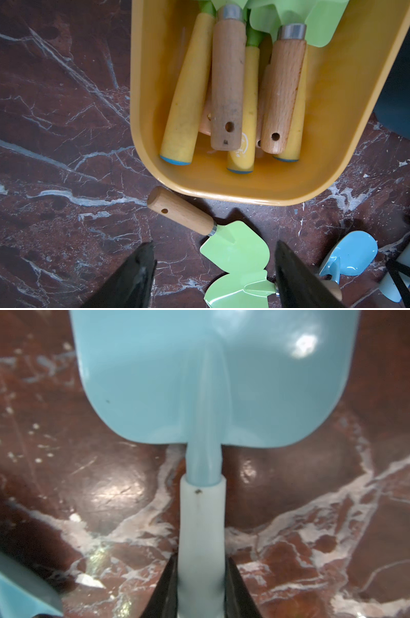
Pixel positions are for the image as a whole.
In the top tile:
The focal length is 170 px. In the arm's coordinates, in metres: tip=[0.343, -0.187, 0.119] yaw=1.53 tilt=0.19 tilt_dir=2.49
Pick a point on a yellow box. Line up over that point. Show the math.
Yellow box: at (340, 133)
Going straight down, the gripper lands at: (202, 169)
Gap right in the image ~ 0.110 m
Gap up in the image ~ 0.049 m
Image right, in the arm's axes = (cos(yaw), sin(yaw)) = (cos(1.53), sin(1.53)) = (0.041, 0.999)
Image up, in the arm's axes = (-sin(yaw), cos(yaw)) = (-0.999, 0.041)
Move = gap right * image right + gap up * image up = 0.110 * (0.041, 0.999) + 0.049 * (-0.999, 0.041) = (-0.044, 0.112) m
Target = tip + move = (0.343, -0.187) + (-0.044, 0.112) = (0.299, -0.075) m
Length of the move = sqrt((-0.044)**2 + 0.112**2) = 0.120 m
Lined up before the move (within 0.02 m)? 0.120 >= 0.02, so no
